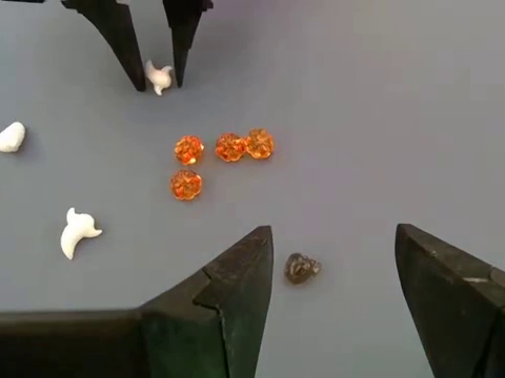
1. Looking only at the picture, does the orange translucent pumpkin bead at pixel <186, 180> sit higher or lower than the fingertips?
higher
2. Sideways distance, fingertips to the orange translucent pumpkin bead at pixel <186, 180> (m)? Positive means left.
0.095
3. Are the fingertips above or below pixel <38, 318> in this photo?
above
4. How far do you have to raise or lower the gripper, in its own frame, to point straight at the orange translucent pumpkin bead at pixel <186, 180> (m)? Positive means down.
0.027
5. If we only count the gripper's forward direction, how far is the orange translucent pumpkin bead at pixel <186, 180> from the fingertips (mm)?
146
